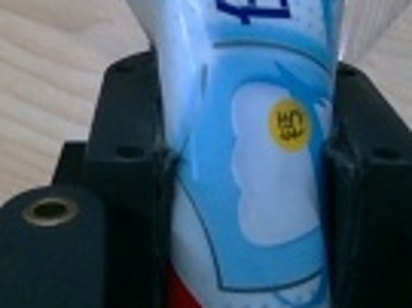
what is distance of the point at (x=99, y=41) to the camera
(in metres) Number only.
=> 0.257
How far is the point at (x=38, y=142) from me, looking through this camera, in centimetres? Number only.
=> 23.9
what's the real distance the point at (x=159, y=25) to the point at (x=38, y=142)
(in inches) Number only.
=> 6.4
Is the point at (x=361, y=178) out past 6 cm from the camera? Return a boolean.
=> true
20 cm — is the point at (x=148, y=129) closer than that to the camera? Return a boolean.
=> true
